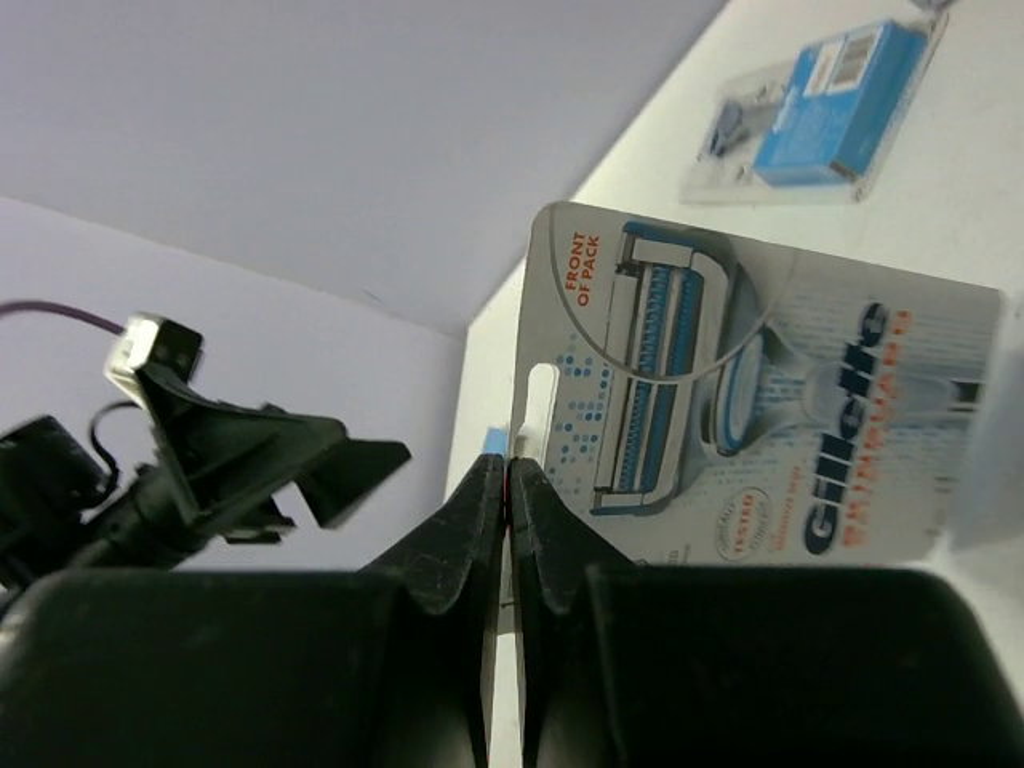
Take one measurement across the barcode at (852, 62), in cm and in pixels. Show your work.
Physical size ≈ 3.0 cm
Endpoints: (841, 87), (865, 35)
Apparent size = √((865 - 841)² + (87 - 35)²) = 57 px
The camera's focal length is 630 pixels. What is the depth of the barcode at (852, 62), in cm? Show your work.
Distance from the camera = focal length · physical size / apparent size = 630 · 3.0 / 57 = 33.2 cm
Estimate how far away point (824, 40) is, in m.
0.371
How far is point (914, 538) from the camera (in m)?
0.230
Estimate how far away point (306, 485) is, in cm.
41.3
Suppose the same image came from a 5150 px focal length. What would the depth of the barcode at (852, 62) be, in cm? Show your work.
Distance from the camera = focal length · physical size / apparent size = 5150 · 3.0 / 57 = 271.1 cm
